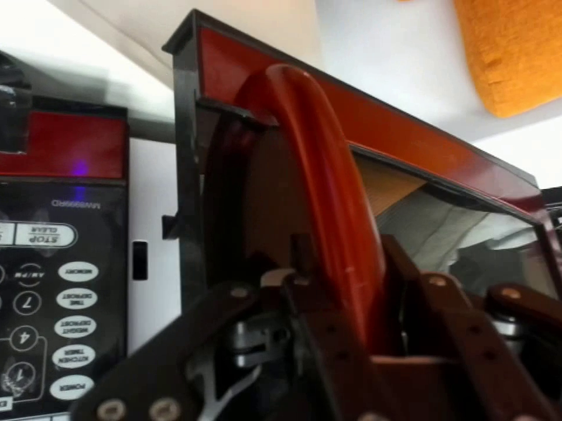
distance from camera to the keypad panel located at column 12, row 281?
Looks like 236 millimetres.
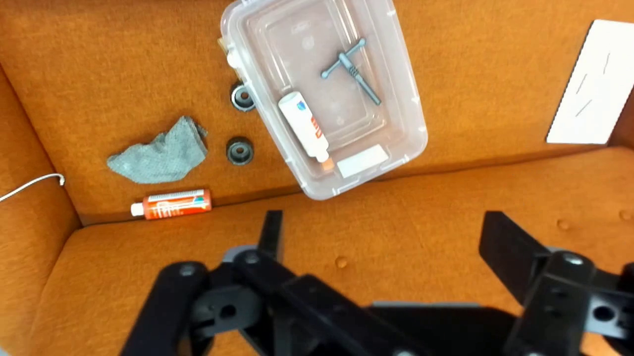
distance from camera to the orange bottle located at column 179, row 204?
Looks like 834 millimetres.
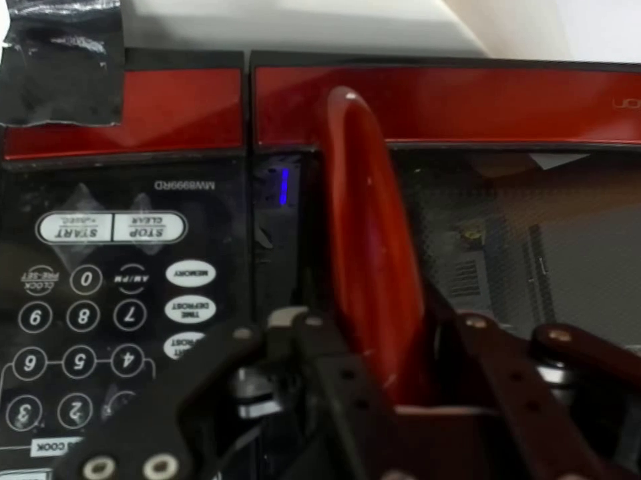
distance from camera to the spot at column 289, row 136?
Looks like 189 millimetres.
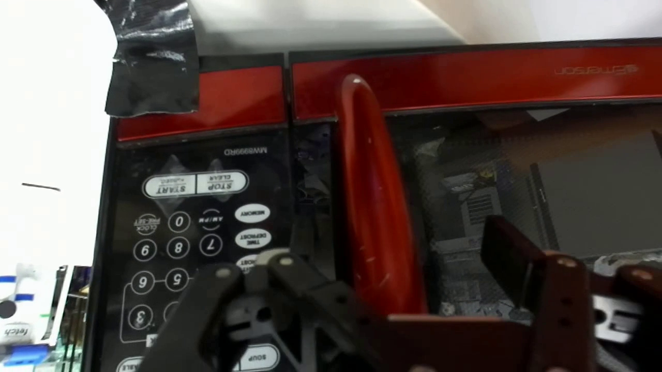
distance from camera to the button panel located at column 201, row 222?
Looks like 194 millimetres.
